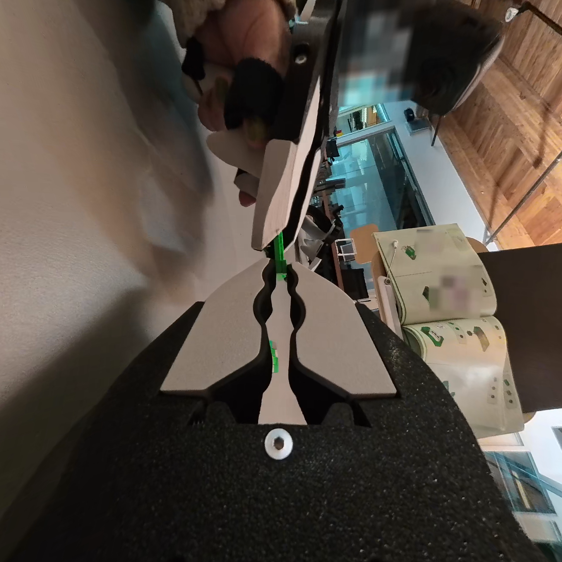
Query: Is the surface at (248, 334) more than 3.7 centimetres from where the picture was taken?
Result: yes
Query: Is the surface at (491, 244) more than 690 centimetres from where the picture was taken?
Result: no
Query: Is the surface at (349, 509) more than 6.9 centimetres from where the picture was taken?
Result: no
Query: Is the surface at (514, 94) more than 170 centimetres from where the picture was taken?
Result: yes
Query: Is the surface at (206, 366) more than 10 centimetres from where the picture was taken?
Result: no
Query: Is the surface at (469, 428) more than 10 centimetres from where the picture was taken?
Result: no
